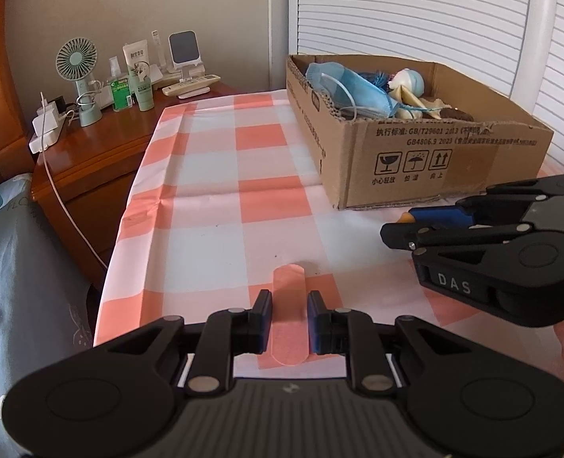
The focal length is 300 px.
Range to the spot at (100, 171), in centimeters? The spot at (100, 171) sits about 43.9 cm away.
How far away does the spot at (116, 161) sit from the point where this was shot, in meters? It's 0.447 m away.
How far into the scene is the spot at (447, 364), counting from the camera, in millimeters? It's about 61 mm away.
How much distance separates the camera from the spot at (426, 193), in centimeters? 22.7 cm or so.
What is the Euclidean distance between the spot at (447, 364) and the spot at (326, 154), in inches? I get 7.5 in.
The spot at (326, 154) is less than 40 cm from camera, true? yes
